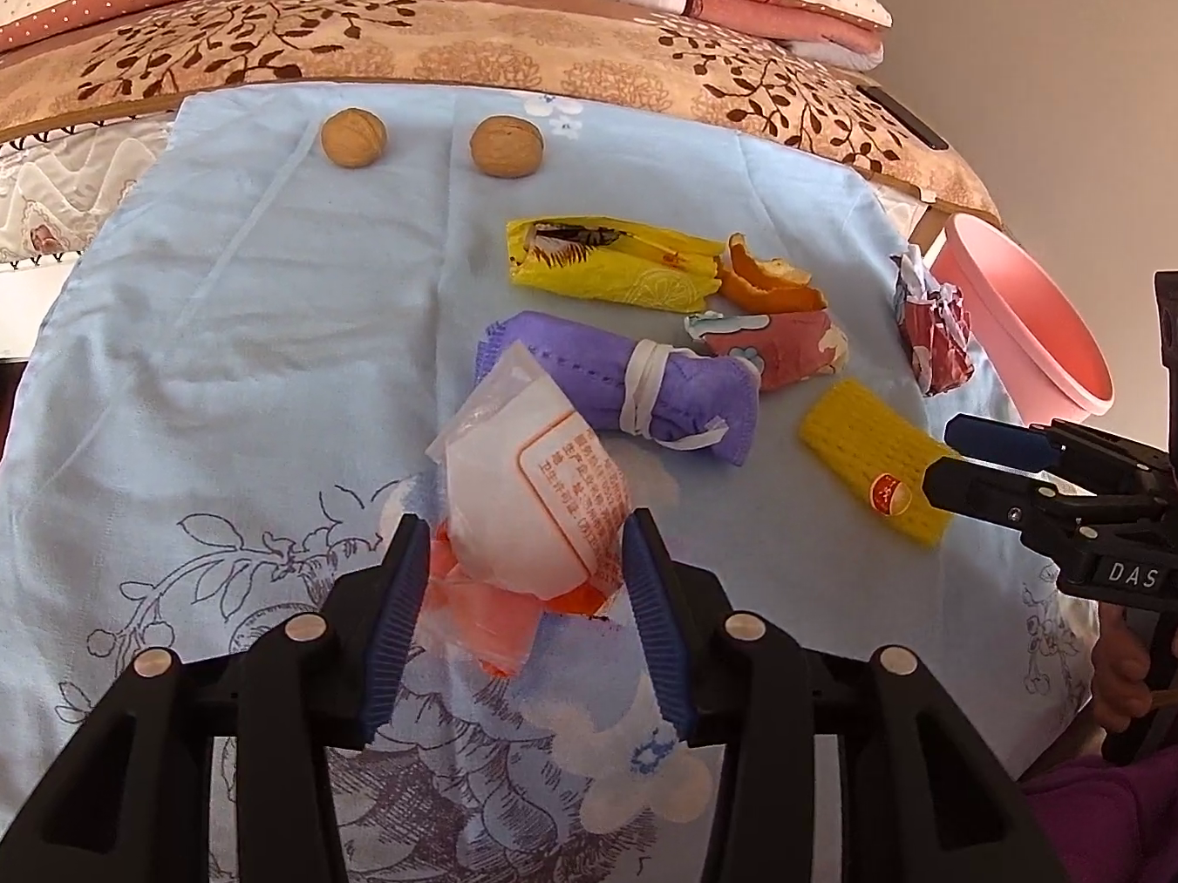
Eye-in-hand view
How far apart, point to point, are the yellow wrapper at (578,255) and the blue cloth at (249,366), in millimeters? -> 133 mm
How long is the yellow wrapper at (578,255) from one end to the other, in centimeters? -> 9.3 cm
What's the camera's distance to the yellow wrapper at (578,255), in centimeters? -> 20.9 cm
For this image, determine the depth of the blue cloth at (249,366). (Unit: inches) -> 6.9 in
